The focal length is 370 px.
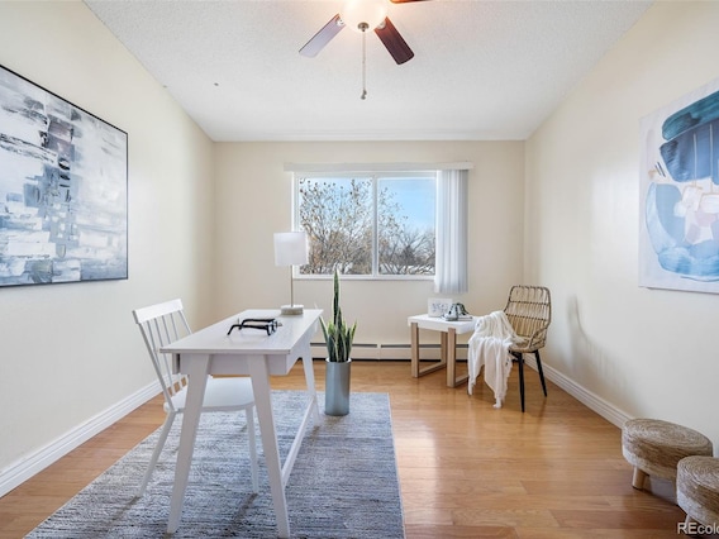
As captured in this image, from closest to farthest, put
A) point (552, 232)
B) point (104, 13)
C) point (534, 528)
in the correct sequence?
point (534, 528)
point (104, 13)
point (552, 232)

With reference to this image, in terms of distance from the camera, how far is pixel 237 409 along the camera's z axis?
1.64 metres

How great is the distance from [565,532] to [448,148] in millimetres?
3671

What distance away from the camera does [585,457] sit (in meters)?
2.15

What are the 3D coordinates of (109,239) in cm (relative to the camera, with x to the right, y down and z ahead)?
(-169, -20, 246)

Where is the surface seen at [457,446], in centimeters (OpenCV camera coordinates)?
(60, 108, 227)

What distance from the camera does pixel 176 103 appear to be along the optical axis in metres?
3.41

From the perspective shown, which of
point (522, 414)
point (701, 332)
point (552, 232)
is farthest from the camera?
point (552, 232)

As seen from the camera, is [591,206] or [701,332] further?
[591,206]

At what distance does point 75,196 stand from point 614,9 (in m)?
3.41

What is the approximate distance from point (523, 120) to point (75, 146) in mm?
3798

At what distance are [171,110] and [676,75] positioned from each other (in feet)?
12.2

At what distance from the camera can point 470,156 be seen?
4.25m

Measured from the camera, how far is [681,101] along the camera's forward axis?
2.00m

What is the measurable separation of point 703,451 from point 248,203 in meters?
4.20

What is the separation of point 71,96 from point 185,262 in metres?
1.74

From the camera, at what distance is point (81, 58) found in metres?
2.21

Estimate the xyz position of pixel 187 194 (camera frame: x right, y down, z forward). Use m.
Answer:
(-1.72, -0.76, 3.67)

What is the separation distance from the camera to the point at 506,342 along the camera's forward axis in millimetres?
3012

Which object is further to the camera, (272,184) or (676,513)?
(272,184)

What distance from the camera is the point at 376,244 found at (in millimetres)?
4351

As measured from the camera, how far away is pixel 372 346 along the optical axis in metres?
4.24

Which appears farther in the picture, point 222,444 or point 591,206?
point 591,206
